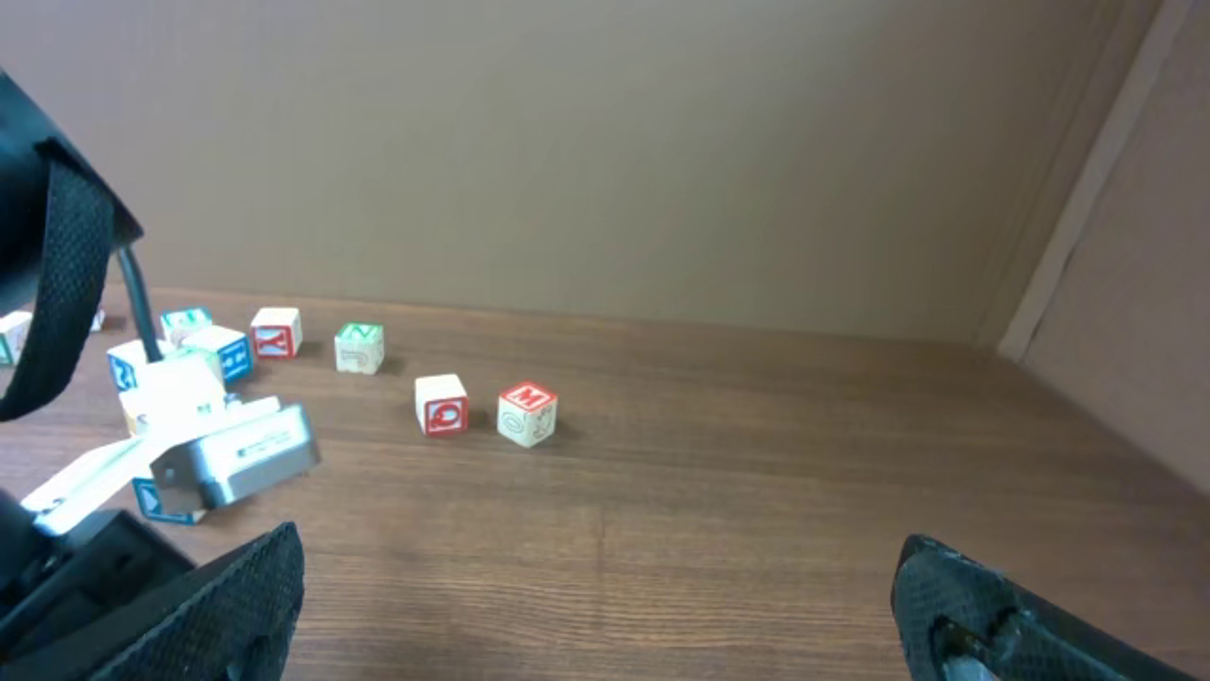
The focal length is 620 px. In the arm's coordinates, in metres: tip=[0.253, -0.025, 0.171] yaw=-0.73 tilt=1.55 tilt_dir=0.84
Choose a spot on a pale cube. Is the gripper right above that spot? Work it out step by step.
Pale cube: pixel (526, 413)
Where the gripper would land: below the image
Gap right in the image ≈ -0.032 m
Gap up in the image ≈ 0.283 m
Image right, in the arm's axes = (cos(yaw), sin(yaw)) = (cos(-0.73), sin(-0.73)) = (0.745, -0.667)
Image up, in the arm's axes = (-sin(yaw), cos(yaw)) = (0.667, 0.745)
Move = gap right × image right + gap up × image up = -0.032 × (0.745, -0.667) + 0.283 × (0.667, 0.745) = (0.165, 0.232) m
New position = tip + move = (0.253, -0.025) + (0.165, 0.232) = (0.418, 0.207) m
Distance to move = √(0.165² + 0.232²) = 0.285 m
Lined up (within 0.02 m)? 0.285 ≥ 0.02, so no
